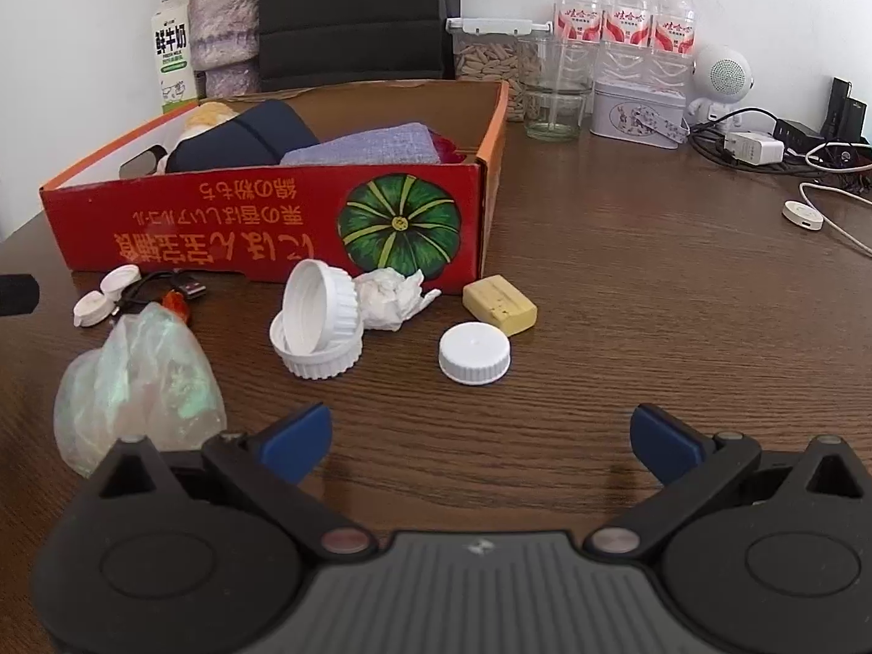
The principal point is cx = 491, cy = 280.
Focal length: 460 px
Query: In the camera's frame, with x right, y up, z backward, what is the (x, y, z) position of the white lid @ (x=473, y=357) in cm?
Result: (-0.4, -2.4, -18.5)
